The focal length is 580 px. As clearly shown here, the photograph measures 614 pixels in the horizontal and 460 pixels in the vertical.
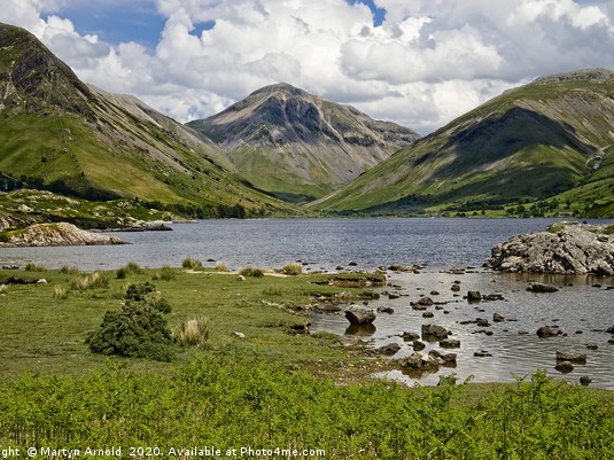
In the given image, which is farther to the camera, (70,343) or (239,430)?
(70,343)

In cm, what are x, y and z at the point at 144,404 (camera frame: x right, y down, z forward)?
(-573, 613, 2024)

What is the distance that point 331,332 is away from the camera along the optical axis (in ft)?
161

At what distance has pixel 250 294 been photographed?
63570 millimetres

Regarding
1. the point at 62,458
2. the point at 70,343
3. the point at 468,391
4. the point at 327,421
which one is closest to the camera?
the point at 62,458

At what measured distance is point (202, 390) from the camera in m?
22.9

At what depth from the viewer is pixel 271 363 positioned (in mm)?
33700

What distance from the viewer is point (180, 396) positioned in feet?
74.0

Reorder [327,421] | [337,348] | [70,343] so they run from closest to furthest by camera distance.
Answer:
1. [327,421]
2. [70,343]
3. [337,348]

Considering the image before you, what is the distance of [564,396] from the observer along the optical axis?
75.6 ft

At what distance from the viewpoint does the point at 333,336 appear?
151 feet

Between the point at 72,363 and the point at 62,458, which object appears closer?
the point at 62,458

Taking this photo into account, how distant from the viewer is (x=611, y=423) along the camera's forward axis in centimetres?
1989

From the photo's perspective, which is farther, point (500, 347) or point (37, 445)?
point (500, 347)

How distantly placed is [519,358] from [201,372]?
2526cm

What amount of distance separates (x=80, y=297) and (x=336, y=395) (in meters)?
39.8

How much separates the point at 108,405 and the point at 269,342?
71.3ft

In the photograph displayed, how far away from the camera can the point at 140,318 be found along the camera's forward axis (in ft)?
116

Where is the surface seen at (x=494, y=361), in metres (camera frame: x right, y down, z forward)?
(12.72, 8.99, 39.43)

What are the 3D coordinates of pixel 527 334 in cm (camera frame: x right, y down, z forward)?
(1869, 887, 4920)

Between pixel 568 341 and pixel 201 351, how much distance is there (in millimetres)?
29598

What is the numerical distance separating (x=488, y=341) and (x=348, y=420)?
101ft

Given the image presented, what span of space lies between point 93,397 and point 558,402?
17.0 m
